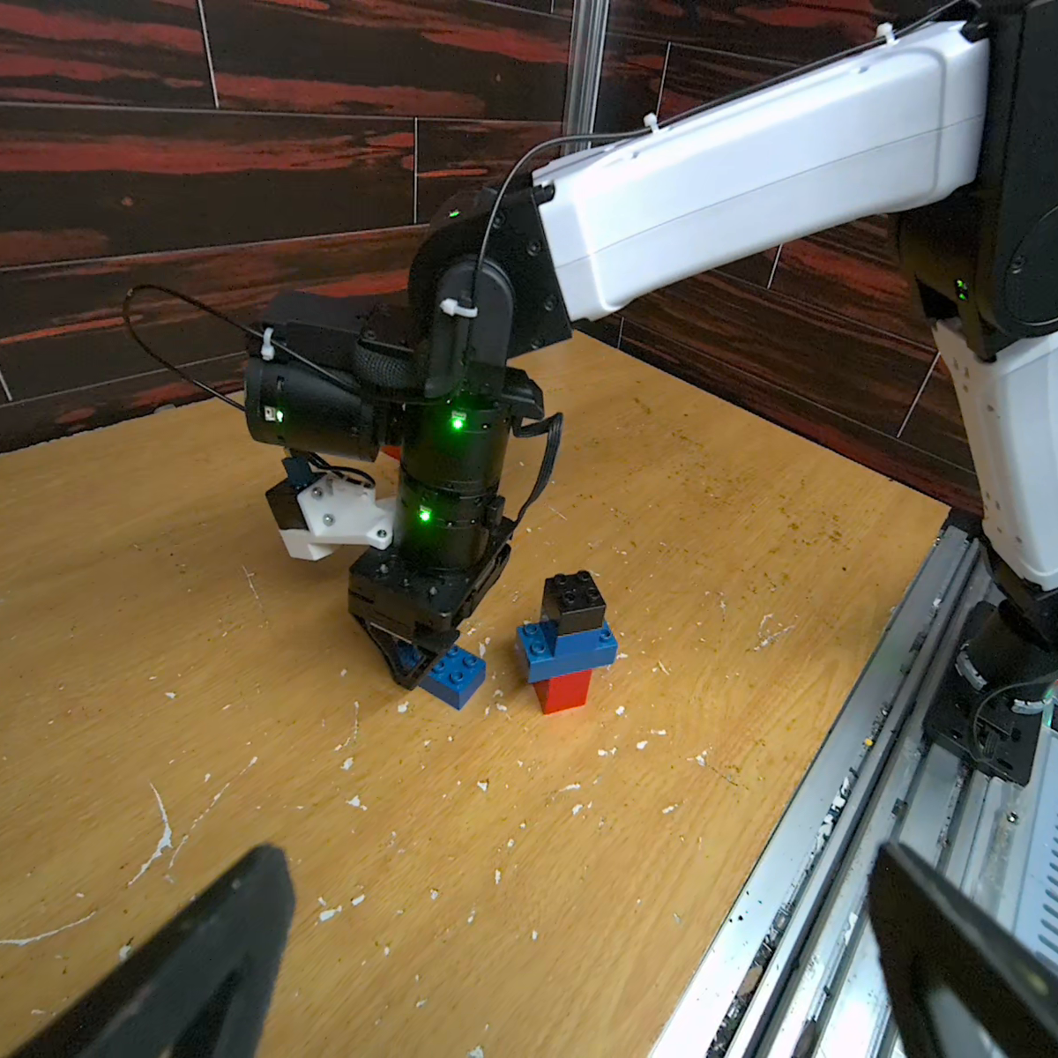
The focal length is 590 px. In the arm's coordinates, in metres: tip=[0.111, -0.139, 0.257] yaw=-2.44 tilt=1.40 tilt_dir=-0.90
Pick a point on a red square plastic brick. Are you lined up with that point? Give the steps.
Red square plastic brick: at (560, 692)
Spot straight below the gripper: below the image
Error right in the image ≈ 0.028 m
Error up in the image ≈ 0.222 m
Image right, in the arm's axes = (cos(yaw), sin(yaw)) = (cos(-2.44), sin(-2.44)) = (-0.764, -0.645)
Image up, in the arm's axes = (-sin(yaw), cos(yaw)) = (0.645, -0.764)
Move = error right × image right + error up × image up = 0.028 × (-0.764, -0.645) + 0.222 × (0.645, -0.764) = (0.122, -0.188) m
New position = tip + move = (0.111, -0.139) + (0.122, -0.188) = (0.233, -0.327) m
Length of the move = √(0.122² + (-0.188)²) = 0.224 m
Lined up (within 0.02 m)? 0.224 ≥ 0.02, so no
